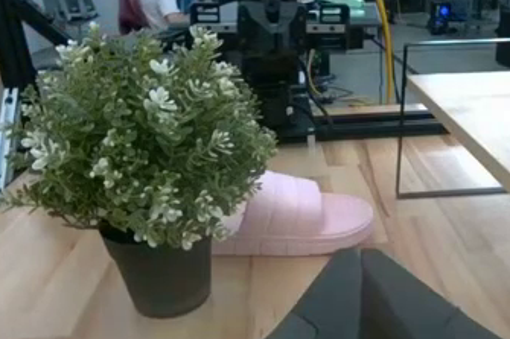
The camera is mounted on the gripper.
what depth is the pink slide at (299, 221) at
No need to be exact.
approximately 47 cm
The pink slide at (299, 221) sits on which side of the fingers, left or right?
left
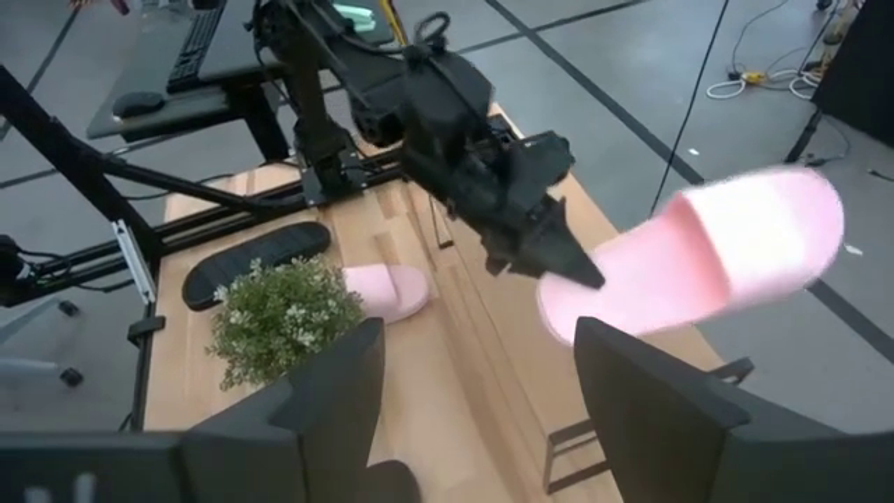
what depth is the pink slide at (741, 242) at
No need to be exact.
approximately 34 cm
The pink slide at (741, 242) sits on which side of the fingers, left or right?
right
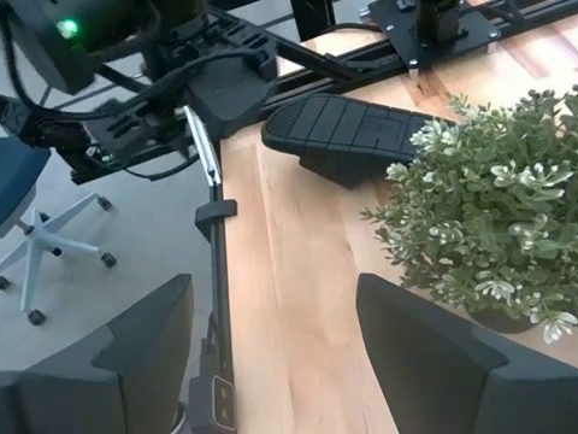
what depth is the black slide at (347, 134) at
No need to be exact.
approximately 45 cm
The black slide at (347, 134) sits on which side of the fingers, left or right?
right
